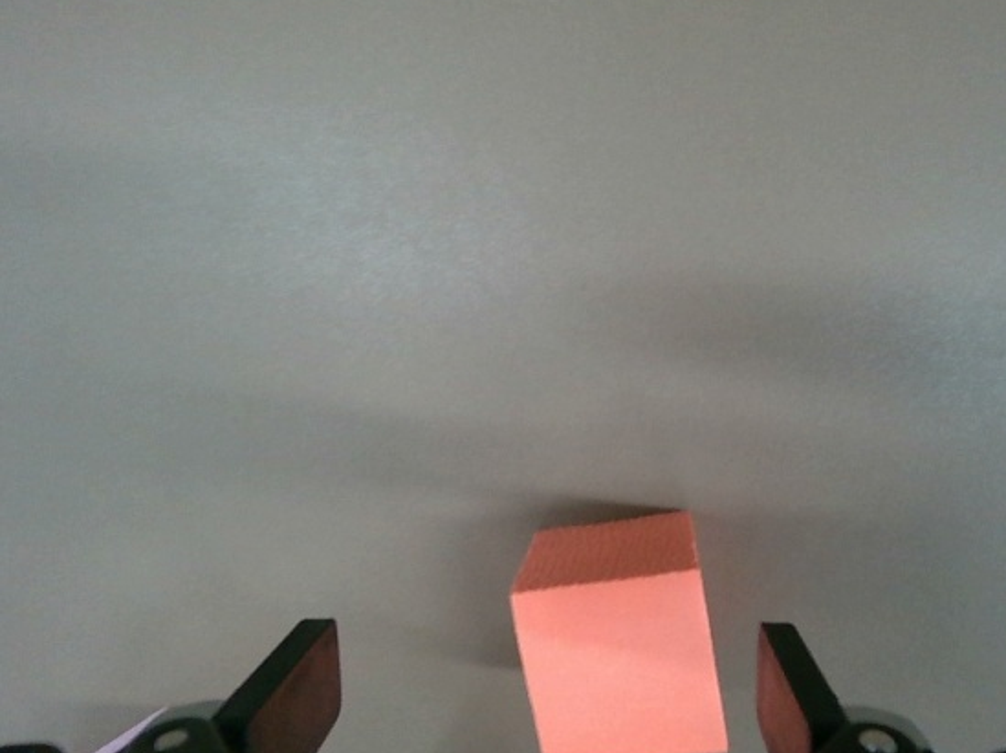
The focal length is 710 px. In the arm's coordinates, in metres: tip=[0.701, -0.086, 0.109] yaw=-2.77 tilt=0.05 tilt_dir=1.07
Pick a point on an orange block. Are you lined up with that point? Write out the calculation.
Orange block: pixel (614, 643)
Spot straight below the gripper: (569, 559)
Error right in the image ~ 0.015 m
Error up in the image ~ -0.022 m
Image right, in the arm's axes = (cos(yaw), sin(yaw)) = (cos(-2.77), sin(-2.77)) = (-0.932, -0.363)
Image up, in the arm's axes = (-sin(yaw), cos(yaw)) = (0.363, -0.932)
Move = error right * image right + error up * image up = 0.015 * (-0.932, -0.363) + (-0.022) * (0.363, -0.932) = (-0.022, 0.015) m
New position = tip + move = (0.701, -0.086) + (-0.022, 0.015) = (0.679, -0.071) m
Distance to move = sqrt((-0.022)**2 + 0.015**2) = 0.027 m
Lined up (within 0.02 m)? 0.027 >= 0.02, so no
